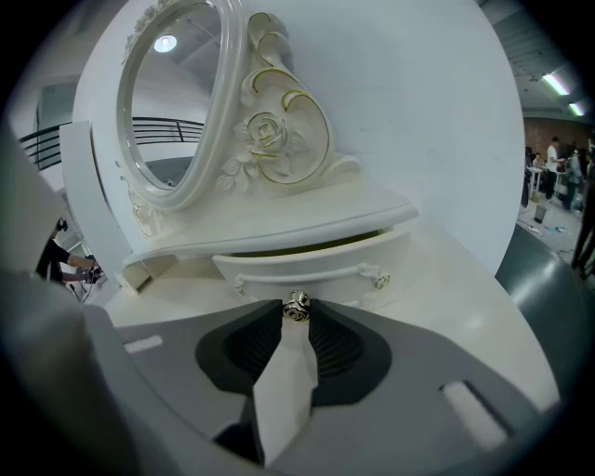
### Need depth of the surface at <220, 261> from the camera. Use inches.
4.9 inches.

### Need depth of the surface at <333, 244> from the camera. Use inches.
4.1 inches.

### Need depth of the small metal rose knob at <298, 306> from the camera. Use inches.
4.2 inches.

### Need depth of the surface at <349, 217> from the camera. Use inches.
3.6 inches.

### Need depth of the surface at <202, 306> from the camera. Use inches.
7.3 inches.

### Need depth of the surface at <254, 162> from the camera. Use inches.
7.9 inches.

